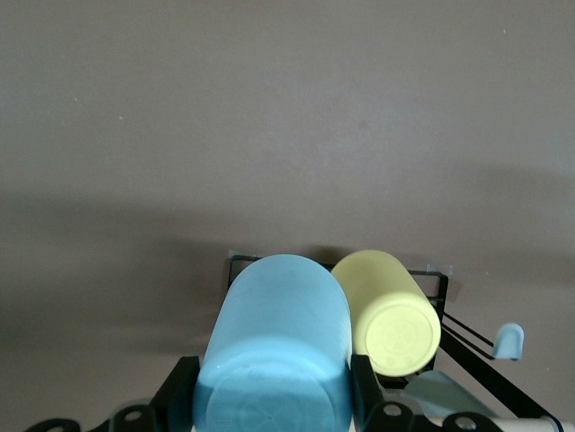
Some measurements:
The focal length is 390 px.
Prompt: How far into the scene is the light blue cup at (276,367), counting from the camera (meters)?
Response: 0.129

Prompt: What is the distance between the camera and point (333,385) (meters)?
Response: 0.130

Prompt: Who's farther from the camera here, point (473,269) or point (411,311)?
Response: point (473,269)

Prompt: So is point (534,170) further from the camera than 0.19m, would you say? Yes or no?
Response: Yes.

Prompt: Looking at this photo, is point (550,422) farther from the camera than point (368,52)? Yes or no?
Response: No.

